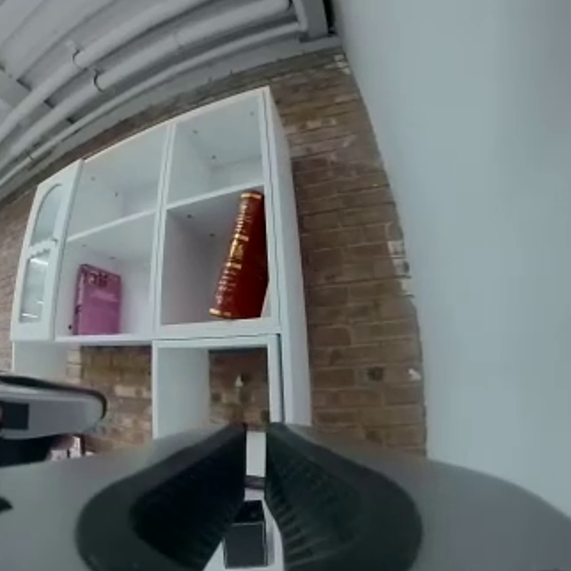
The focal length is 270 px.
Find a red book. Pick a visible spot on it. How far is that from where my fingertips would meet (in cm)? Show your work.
Where the fingertips would meet: pixel (240, 425), depth ≈ 10.7 cm
Red book: pixel (242, 258), depth ≈ 52.3 cm
Ahead = object depth - fingertip depth = 52.3 - 10.7 = 41.6 cm
Right of the fingertips ≈ -2.3 cm
Down from the fingertips ≈ -13.4 cm
Straight-line distance = √(ahead² + right² + down²) = √(41.6² + (-2.3)² + (-13.4)²) = 43.8 cm
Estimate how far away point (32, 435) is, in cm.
13.8
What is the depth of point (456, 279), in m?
0.42
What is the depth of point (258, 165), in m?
0.85
